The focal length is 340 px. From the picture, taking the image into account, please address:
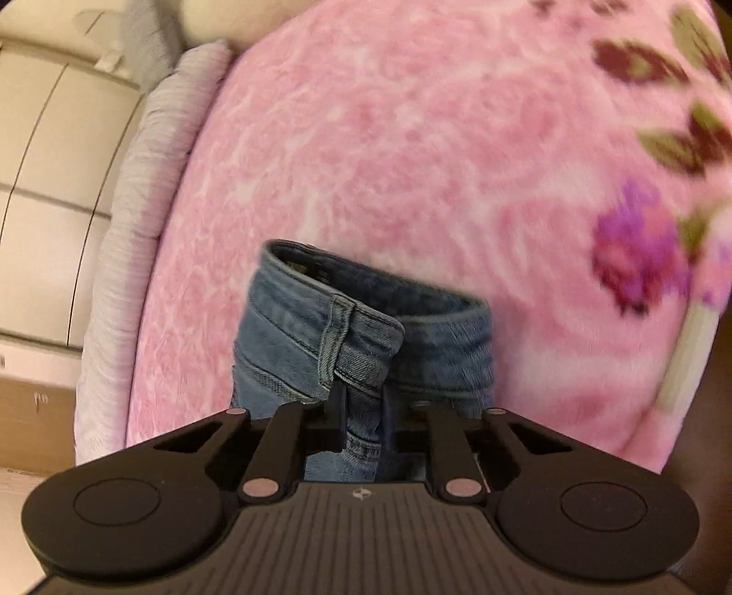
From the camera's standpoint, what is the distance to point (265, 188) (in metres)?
0.39

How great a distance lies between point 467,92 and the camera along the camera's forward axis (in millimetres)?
194

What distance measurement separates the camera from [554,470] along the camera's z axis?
58mm

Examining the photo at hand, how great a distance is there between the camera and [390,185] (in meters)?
0.23

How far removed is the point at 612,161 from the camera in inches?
4.86

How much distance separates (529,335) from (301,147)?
311 mm

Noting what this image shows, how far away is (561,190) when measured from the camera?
0.14 meters

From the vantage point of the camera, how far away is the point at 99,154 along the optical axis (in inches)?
54.37

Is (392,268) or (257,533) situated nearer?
(257,533)

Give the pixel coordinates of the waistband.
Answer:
[348,338]

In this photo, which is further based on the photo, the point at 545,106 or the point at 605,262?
the point at 545,106

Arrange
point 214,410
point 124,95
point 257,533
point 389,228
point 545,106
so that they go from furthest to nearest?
point 124,95 > point 214,410 > point 389,228 > point 545,106 > point 257,533

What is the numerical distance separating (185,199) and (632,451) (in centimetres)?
81.5

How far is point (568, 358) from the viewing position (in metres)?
0.13

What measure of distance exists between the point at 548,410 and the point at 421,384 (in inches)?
2.53

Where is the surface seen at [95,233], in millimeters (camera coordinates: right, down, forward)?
(-1592, -454, 1527)

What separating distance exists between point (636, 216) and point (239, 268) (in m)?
0.39

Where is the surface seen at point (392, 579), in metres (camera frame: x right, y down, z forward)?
(0.004, 0.038, 0.037)
